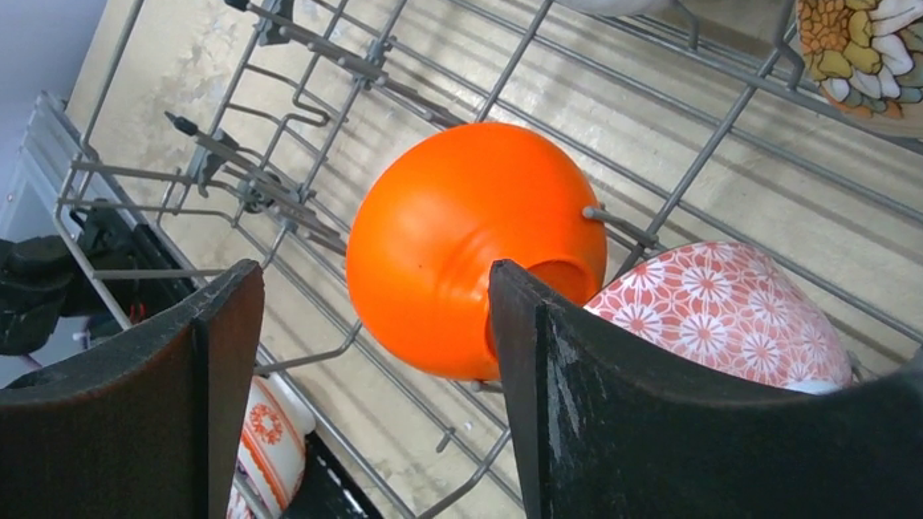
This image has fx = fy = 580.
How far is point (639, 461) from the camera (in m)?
0.065
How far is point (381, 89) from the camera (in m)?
0.363
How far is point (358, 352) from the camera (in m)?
0.409
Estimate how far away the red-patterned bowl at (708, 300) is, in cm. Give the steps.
Real size ≈ 6.6 cm
Edges: (634, 269), (844, 350)
Size in the image = √((844 - 634)² + (350 - 269)²) = 225 px
Depth = focal length × real size / size in the image = 580 × 6.6 / 225 = 17.0 cm
